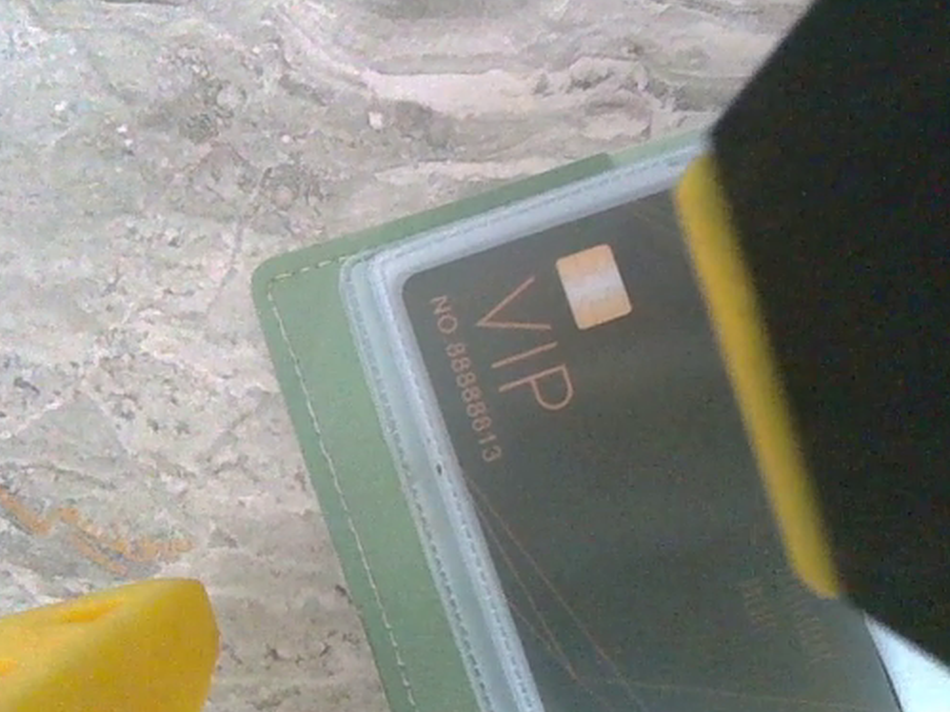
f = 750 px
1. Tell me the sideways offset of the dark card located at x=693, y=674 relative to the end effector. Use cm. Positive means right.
1.6
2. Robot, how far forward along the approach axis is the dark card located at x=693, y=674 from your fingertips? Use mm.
7
